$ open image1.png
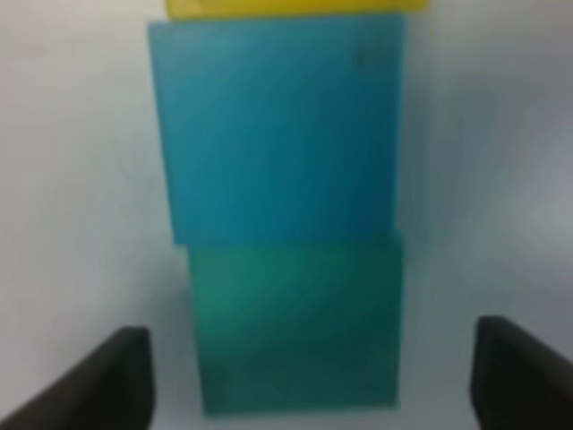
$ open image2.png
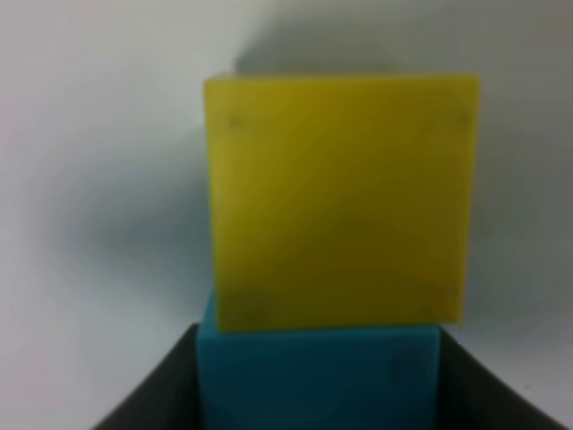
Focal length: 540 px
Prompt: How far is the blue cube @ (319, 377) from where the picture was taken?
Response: Estimated at 10 cm.

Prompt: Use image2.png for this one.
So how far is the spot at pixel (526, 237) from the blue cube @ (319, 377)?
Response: It comes to 6 cm.

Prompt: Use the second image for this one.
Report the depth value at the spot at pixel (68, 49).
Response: Roughly 13 cm from the viewpoint.

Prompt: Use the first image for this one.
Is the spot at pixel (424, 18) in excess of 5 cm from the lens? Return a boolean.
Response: true

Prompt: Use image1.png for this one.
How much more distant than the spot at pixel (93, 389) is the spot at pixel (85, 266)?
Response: Roughly 5 cm farther from the camera.

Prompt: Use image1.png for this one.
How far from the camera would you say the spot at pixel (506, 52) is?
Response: The spot at pixel (506, 52) sits about 13 cm away.

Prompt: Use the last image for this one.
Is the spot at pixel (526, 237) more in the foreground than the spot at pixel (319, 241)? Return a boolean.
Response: false

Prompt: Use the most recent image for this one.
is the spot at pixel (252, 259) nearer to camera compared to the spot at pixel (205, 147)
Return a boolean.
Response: true

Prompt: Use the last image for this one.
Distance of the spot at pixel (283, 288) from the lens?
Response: Around 10 cm.

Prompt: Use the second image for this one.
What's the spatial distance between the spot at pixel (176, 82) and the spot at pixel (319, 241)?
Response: Estimated: 6 cm.

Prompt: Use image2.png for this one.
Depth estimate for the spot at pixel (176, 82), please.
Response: Close to 13 cm.

